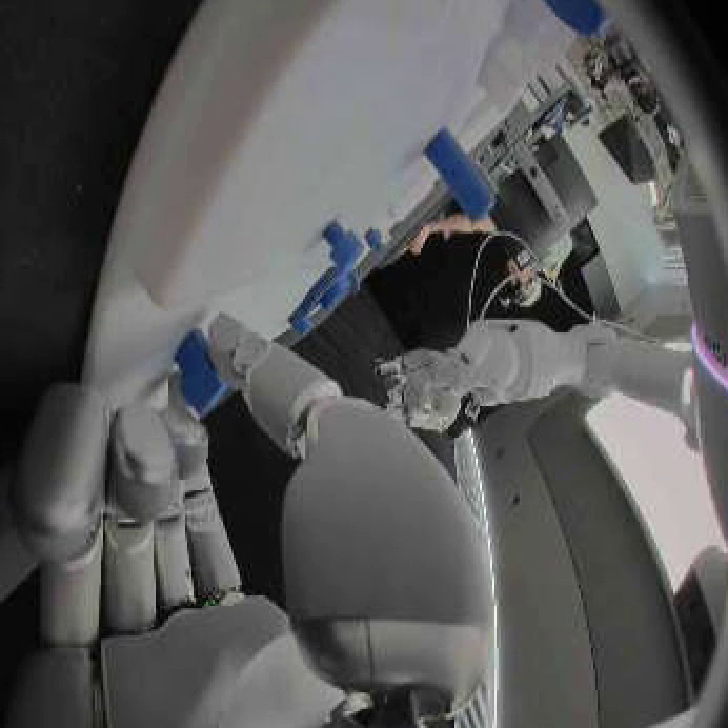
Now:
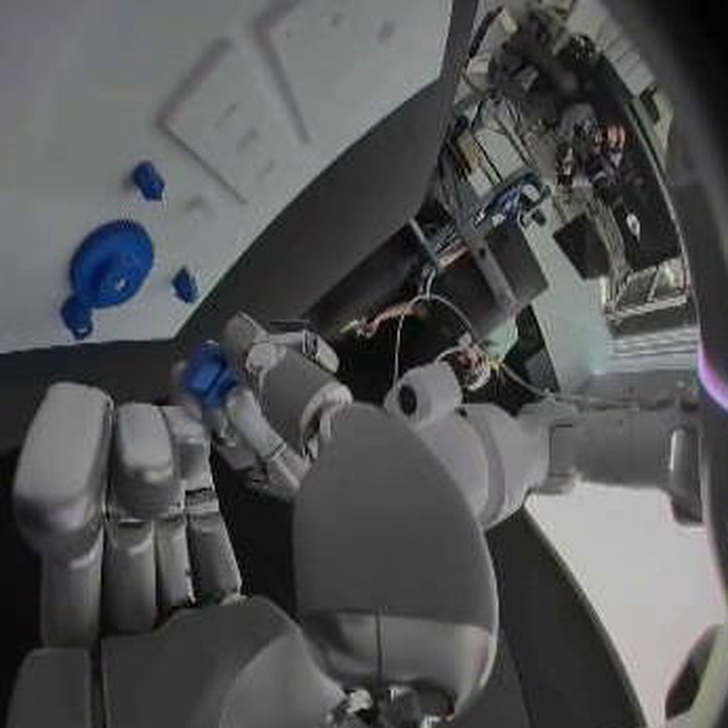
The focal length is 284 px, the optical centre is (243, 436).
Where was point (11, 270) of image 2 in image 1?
[287, 304]
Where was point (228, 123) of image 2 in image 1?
[415, 196]
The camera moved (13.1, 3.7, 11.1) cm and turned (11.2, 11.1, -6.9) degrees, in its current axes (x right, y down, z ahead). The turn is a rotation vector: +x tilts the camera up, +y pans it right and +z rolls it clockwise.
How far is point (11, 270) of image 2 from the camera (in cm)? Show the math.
Match in image 1: (287, 304)
Lens distortion: too large to triangulate
Estimated depth ≈ 11.9 cm
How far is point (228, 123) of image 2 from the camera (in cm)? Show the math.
Match in image 1: (415, 196)
Lens distortion: too large to triangulate
Estimated depth ≈ 12.5 cm
